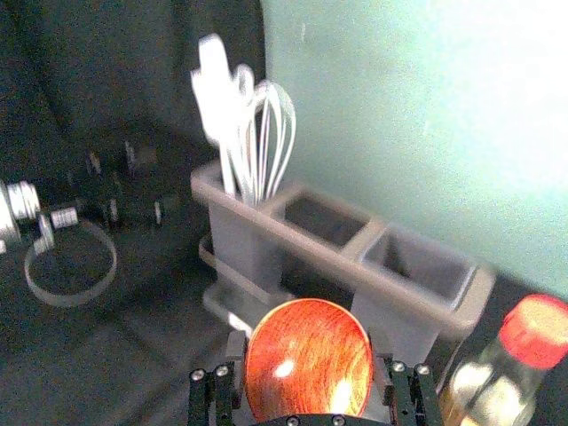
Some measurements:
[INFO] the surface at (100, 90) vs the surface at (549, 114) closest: surface at (549, 114)
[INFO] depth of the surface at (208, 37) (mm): 787
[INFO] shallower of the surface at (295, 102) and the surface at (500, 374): surface at (500, 374)
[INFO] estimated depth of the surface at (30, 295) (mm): 388
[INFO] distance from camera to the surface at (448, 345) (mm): 363
